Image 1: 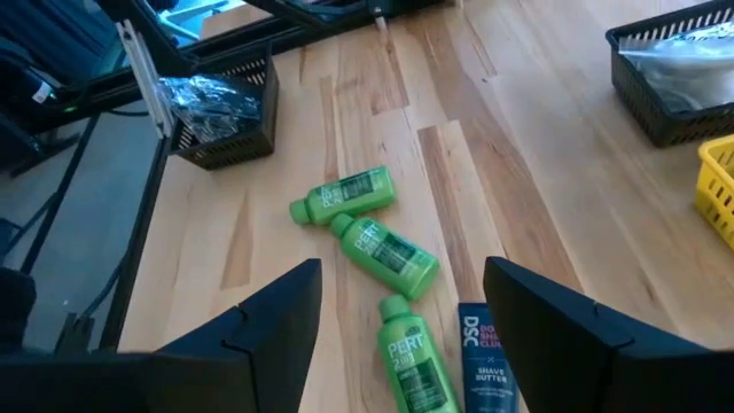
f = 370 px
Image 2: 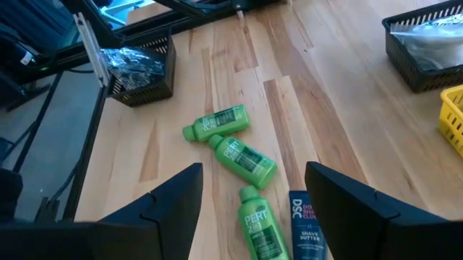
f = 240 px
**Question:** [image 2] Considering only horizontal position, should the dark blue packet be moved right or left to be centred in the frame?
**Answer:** left

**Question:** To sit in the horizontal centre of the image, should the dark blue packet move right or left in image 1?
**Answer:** left

